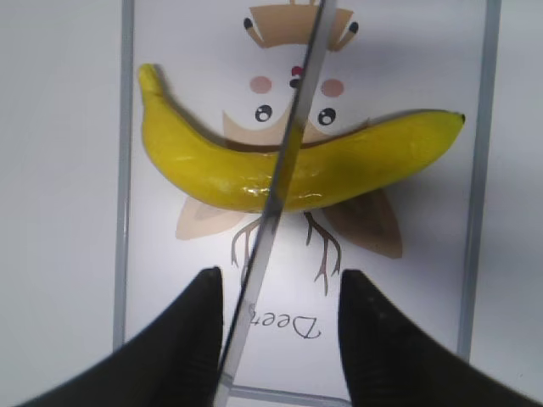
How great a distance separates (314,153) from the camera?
224mm

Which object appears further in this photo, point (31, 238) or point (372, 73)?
point (31, 238)

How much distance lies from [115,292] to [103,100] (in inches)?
4.89

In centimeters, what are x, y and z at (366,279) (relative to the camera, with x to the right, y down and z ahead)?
(2.4, 2.3, 10.8)

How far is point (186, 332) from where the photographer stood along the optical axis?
0.08 metres

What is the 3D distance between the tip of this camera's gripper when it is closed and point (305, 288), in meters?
0.14

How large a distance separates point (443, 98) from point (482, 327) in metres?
0.14

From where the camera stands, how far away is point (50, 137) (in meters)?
0.27

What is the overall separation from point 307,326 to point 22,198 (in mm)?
204

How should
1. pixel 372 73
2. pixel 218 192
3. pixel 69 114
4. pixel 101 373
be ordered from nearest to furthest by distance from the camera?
pixel 101 373, pixel 218 192, pixel 372 73, pixel 69 114

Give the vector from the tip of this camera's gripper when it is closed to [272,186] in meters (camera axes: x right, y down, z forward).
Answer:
(-0.003, -0.035, 0.102)

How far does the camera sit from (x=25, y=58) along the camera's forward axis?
26.9 cm

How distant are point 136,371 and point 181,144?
170 millimetres

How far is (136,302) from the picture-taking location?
0.27 metres

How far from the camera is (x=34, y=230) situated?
0.28 metres

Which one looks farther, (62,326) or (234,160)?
(62,326)

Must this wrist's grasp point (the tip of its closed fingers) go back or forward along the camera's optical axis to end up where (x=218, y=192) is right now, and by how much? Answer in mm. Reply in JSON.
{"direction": "forward", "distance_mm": 106}

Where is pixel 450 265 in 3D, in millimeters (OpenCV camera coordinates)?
(107, 46, 253)

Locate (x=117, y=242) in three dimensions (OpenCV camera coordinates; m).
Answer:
(-0.101, 0.033, 0.269)

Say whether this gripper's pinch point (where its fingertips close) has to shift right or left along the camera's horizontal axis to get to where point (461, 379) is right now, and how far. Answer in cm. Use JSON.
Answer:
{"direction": "right", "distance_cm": 2.8}

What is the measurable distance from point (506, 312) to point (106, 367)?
256mm

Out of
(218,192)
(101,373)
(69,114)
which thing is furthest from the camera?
(69,114)

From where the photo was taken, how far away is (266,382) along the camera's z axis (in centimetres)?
26.8

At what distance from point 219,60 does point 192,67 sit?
0.69 inches

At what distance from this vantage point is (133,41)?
0.26 m

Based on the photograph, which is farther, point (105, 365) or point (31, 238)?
point (31, 238)

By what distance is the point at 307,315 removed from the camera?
0.26 meters
